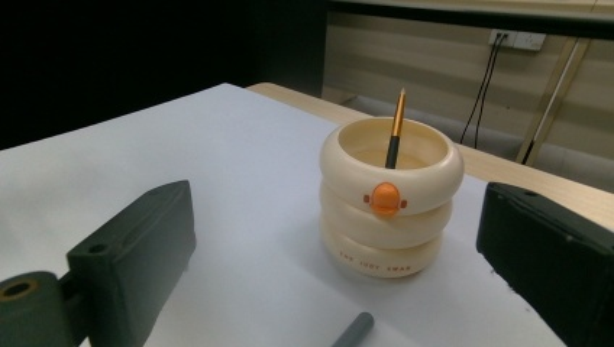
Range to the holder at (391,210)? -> Looks like 19.5 centimetres.
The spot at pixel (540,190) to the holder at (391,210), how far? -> Just about 27.7 centimetres.
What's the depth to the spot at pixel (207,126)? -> Depth: 47.4 centimetres.
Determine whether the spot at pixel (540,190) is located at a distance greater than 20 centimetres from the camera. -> yep
